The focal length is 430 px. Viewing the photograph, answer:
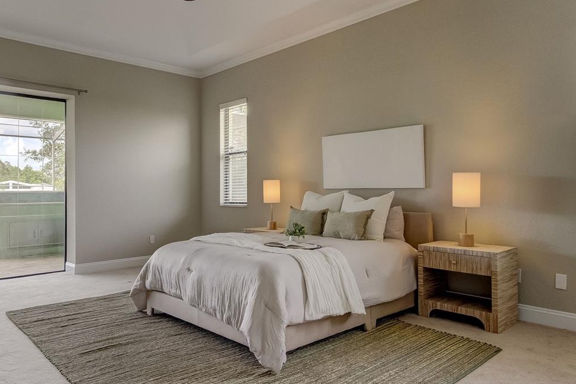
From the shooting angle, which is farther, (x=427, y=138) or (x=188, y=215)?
(x=188, y=215)

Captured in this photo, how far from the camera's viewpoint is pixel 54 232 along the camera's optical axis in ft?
18.2

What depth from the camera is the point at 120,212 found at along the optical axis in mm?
5888

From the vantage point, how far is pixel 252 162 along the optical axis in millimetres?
6090

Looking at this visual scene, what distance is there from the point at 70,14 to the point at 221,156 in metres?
2.83

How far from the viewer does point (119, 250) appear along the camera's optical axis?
19.3 ft

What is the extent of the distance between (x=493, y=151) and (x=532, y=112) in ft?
1.39

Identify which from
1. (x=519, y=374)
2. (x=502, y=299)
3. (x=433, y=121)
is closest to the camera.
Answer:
(x=519, y=374)

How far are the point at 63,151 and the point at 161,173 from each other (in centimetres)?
139

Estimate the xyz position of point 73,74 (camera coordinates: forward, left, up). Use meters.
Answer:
(5.40, 2.83, 1.55)

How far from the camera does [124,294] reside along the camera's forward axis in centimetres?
443

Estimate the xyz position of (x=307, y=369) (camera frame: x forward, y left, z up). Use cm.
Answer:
(269, -11, -108)

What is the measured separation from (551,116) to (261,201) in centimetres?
350

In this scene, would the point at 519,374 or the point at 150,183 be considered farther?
the point at 150,183

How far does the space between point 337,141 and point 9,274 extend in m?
4.33

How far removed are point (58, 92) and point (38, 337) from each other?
3.31 metres

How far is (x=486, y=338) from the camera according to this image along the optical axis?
3329 millimetres

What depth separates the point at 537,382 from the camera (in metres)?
2.61

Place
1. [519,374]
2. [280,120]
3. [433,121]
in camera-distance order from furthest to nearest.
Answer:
[280,120]
[433,121]
[519,374]

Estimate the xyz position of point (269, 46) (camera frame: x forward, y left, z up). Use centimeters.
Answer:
(570, 26, 196)

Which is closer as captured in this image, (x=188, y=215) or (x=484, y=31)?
(x=484, y=31)

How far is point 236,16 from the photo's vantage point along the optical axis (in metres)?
4.80

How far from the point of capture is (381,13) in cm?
456
